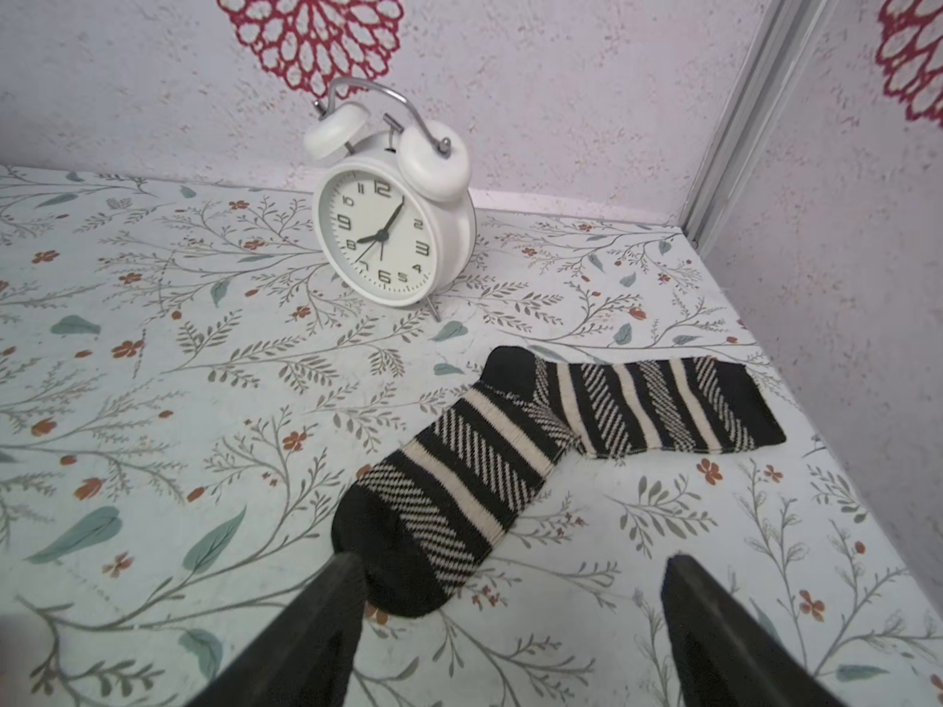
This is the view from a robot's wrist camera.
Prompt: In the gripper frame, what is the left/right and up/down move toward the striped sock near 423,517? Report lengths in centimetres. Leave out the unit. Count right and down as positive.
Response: (-4.9, 8.1)

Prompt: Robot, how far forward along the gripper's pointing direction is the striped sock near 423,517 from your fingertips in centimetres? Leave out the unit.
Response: 9.1

